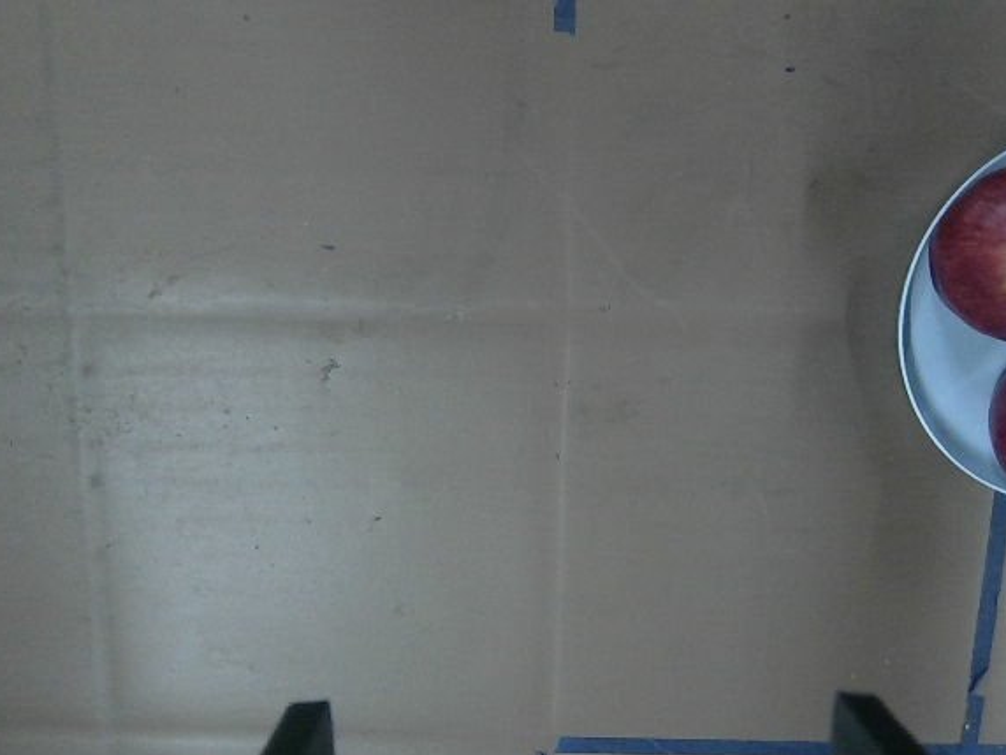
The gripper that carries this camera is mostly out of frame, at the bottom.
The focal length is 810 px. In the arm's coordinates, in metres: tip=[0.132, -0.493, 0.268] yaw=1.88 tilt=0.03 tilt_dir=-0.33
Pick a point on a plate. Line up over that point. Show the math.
Plate: at (954, 365)
Going straight down, the gripper lands at: (552, 473)
Gap right in the picture ≈ 0.202 m
Gap up in the picture ≈ 0.054 m
Picture right, in the arm's axes = (cos(yaw), sin(yaw)) = (cos(1.88), sin(1.88)) = (-0.304, 0.953)
Picture up, in the arm's axes = (-sin(yaw), cos(yaw)) = (-0.953, -0.304)
Move = gap right × picture right + gap up × picture up = 0.202 × (-0.304, 0.953) + 0.054 × (-0.953, -0.304) = (-0.113, 0.176) m
Goal = tip + move = (0.132, -0.493) + (-0.113, 0.176) = (0.019, -0.317) m
Length of the move = √((-0.113)² + 0.176²) = 0.209 m
Already lined up (within 0.02 m)? 0.209 ≥ 0.02, so no
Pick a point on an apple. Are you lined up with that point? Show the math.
Apple: at (1003, 241)
Going straight down, the gripper lands at: (552, 473)
Gap right in the picture ≈ 0.187 m
Gap up in the picture ≈ 0.109 m
Picture right, in the arm's axes = (cos(yaw), sin(yaw)) = (cos(1.88), sin(1.88)) = (-0.304, 0.953)
Picture up, in the arm's axes = (-sin(yaw), cos(yaw)) = (-0.953, -0.304)
Move = gap right × picture right + gap up × picture up = 0.187 × (-0.304, 0.953) + 0.109 × (-0.953, -0.304) = (-0.161, 0.145) m
Goal = tip + move = (0.132, -0.493) + (-0.161, 0.145) = (-0.029, -0.348) m
Length of the move = √((-0.161)² + 0.145²) = 0.217 m
Lined up (within 0.02 m)? 0.217 ≥ 0.02, so no
